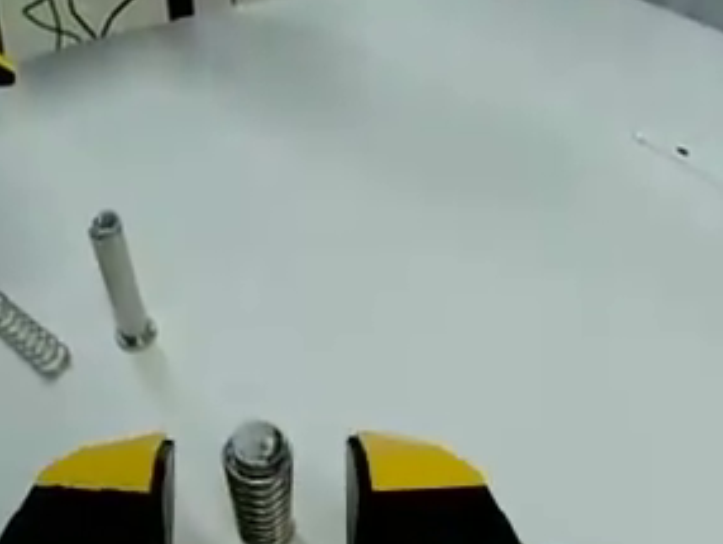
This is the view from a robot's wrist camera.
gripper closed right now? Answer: No, jaws are open.
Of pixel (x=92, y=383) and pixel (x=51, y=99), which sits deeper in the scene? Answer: pixel (x=51, y=99)
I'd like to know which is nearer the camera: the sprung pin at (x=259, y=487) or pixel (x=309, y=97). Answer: sprung pin at (x=259, y=487)
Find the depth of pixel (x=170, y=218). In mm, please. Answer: 257
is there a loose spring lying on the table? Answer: Yes, there's a loose coil spring at the left edge of the view.
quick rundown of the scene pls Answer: Black and yellow gripper jaws are open over a white surface, with a metal pin wrapped in a spring standing between them. To the left there's a bare metal pin standing upright and a loose spring lying down. Some dark cables show at the top left, and there's a thin pale item with a small dark spot off to the right.
